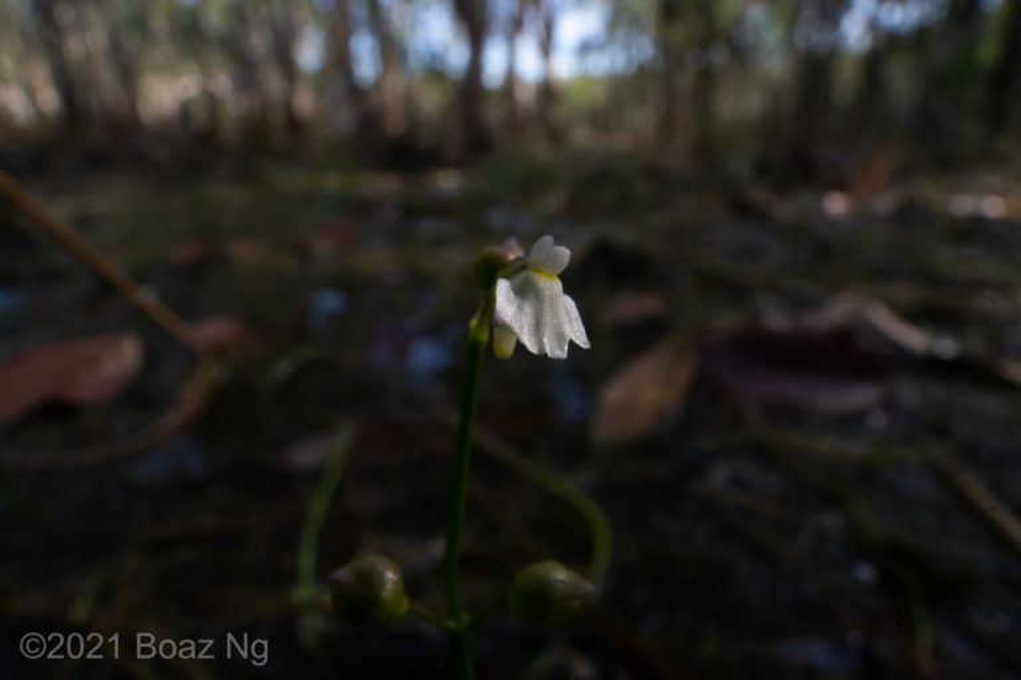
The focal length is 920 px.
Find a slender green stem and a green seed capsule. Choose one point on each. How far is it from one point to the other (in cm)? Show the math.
Slender green stem: at (461, 493), depth ≈ 4.7 cm
Green seed capsule: at (548, 593), depth ≈ 4.7 cm
Difference across the image ≈ 0.7 cm
Depth difference = 4.7 - 4.7 = 0.0 cm
Distance = √(difference across the image² + depth difference²) = √(0.7² + 0.0²) = 0.7 cm
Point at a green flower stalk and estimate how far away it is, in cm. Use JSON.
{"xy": [515, 320], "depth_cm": 4.7}
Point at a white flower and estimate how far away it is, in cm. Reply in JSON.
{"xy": [537, 306], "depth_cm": 4.8}
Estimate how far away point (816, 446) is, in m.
0.092
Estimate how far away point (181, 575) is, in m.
0.077
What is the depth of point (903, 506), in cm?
8.2
